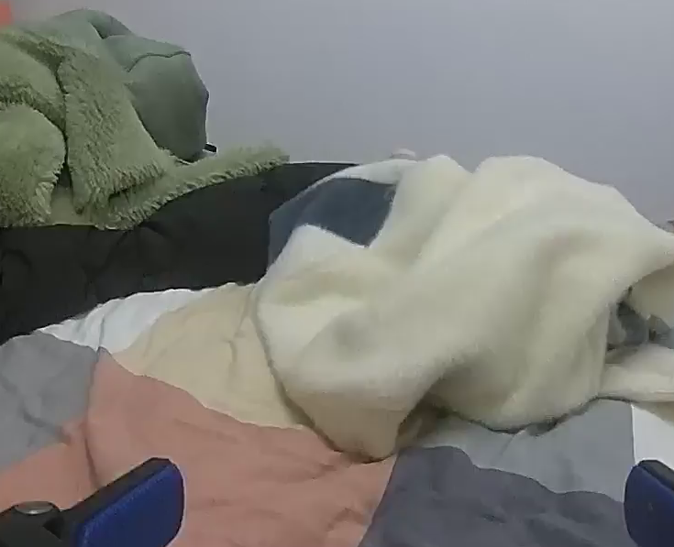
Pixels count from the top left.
Depth to the point at (x=275, y=242), please. -> Somewhere near 64.9 cm.
Is the point at (x=97, y=284) more in the foreground than the point at (x=562, y=153)? -> yep
How far away does the point at (x=414, y=492) sit from the point where this was shot? -> Around 36.8 cm.
Could you estimate how far the point at (x=190, y=543) is from the camera? -> 33.1 cm.
If you stretched a string from the point at (x=190, y=543) straight to the point at (x=313, y=118), how long would it be? -> It's about 165.5 cm.
Give me the direct distance from the point at (x=275, y=242) to the point at (x=562, y=153). -> My estimate is 135.3 cm.
